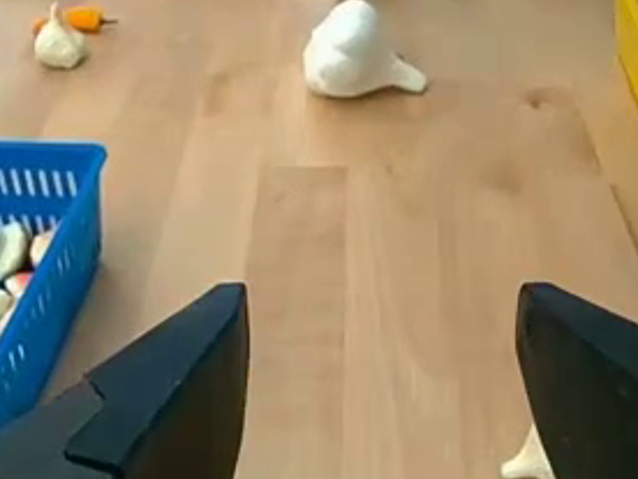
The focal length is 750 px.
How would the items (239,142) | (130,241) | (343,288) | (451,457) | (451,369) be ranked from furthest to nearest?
(239,142) → (130,241) → (343,288) → (451,369) → (451,457)

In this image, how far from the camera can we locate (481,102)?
457 millimetres

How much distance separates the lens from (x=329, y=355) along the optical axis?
0.32 meters

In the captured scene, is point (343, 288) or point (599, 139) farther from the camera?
point (599, 139)

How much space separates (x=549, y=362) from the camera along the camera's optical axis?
9.7 cm

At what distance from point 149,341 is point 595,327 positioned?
0.05 meters

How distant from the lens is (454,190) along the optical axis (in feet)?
1.30

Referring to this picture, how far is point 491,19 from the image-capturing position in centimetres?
53.5

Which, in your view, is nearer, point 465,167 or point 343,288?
point 343,288

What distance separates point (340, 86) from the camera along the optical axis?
17.78 inches

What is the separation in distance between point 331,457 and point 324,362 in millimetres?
44

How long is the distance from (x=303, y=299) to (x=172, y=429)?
27.5 cm

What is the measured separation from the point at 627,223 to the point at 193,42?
12.56 inches

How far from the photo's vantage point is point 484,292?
1.128ft

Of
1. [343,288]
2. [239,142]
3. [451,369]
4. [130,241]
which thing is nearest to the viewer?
[451,369]

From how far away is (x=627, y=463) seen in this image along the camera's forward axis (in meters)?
0.08

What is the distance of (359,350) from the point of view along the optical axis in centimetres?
32.3

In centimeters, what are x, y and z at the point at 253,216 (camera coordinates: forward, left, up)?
(38.9, 3.4, 1.2)

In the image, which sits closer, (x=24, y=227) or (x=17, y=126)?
(x=24, y=227)

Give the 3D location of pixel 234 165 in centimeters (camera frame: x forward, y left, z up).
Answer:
(42.2, 4.8, 4.2)

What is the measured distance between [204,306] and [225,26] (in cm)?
48.1

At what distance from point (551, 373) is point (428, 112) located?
1.217ft

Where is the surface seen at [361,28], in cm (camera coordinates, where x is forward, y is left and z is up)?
(43.5, -2.5, 12.4)
